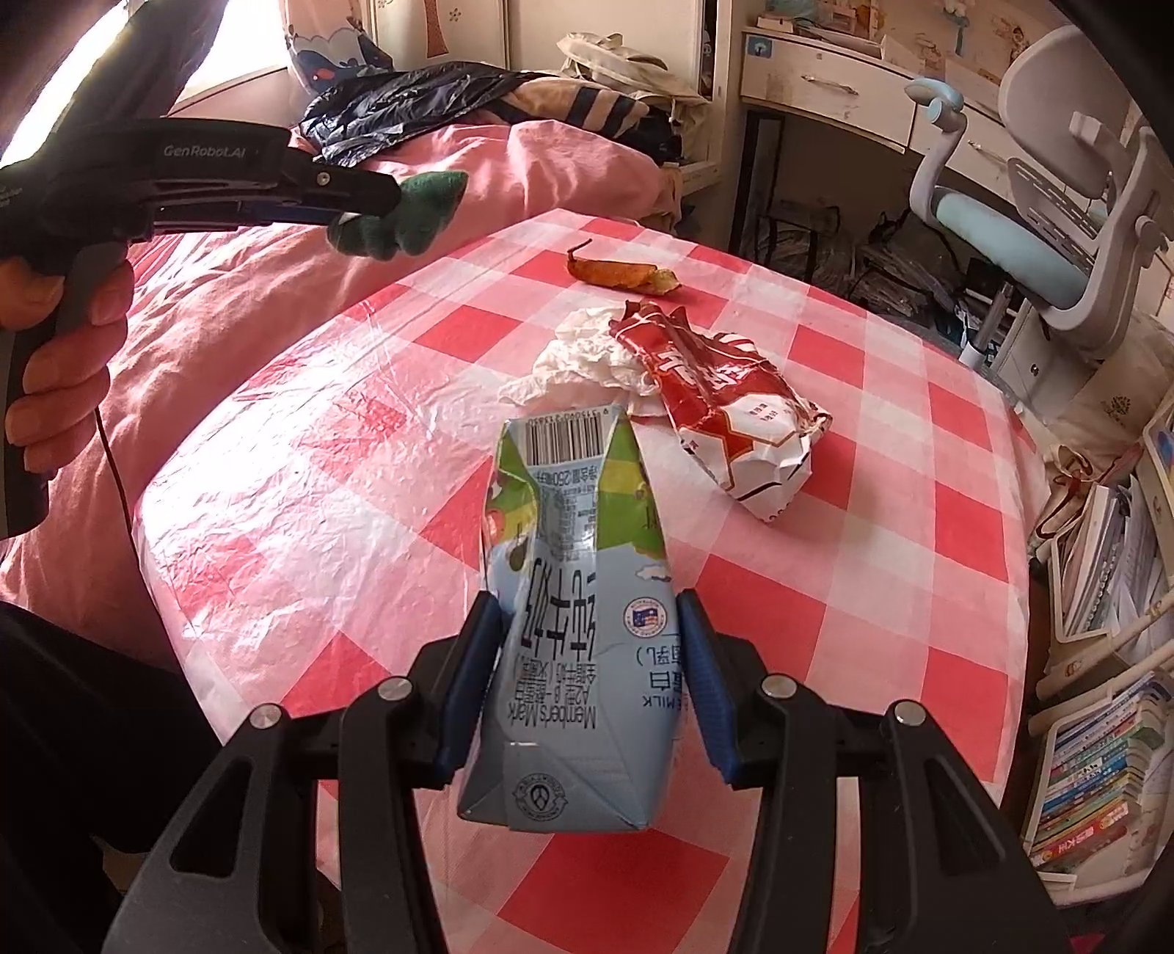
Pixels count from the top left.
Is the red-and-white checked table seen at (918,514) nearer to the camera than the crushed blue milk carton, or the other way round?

the crushed blue milk carton

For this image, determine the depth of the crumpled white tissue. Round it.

23 cm

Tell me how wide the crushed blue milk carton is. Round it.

4 cm

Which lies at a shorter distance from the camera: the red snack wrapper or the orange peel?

the red snack wrapper

